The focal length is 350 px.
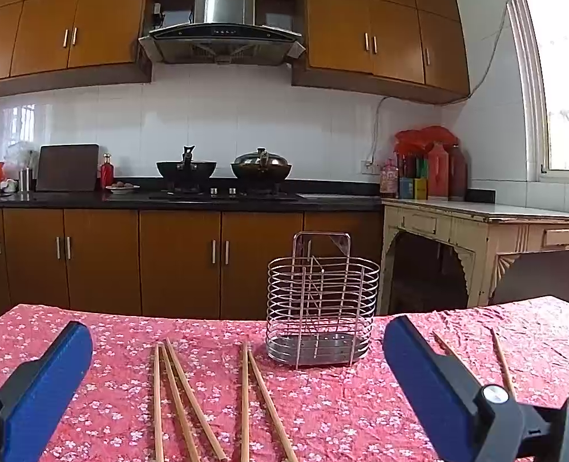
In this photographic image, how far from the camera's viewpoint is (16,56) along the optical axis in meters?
1.380

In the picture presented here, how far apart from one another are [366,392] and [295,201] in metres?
1.356

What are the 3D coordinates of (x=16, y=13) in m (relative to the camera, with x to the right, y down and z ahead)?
(-1.542, -1.307, 1.326)

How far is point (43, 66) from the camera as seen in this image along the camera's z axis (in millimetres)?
1432

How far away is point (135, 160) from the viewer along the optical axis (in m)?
1.946

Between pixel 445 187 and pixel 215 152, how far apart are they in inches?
54.80

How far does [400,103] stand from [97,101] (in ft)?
6.538

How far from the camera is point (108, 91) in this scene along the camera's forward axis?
73.30 inches

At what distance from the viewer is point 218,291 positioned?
158.7 cm

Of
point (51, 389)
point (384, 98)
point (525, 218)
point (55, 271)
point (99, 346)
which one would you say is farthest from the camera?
point (384, 98)

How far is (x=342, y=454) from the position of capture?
0.885ft

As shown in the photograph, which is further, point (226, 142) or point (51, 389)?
point (226, 142)

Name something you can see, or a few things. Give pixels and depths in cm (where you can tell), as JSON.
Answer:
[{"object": "wire utensil holder", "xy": [323, 310]}, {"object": "tabletop", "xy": [23, 341], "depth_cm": 38.1}]

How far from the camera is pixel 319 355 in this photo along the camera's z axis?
0.451 meters

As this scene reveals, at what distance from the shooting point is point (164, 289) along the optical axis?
153.7 cm

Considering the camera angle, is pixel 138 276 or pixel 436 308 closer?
pixel 436 308

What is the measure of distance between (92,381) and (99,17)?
1.899 metres

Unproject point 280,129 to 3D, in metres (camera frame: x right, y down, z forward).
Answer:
(-0.016, -0.616, 2.092)
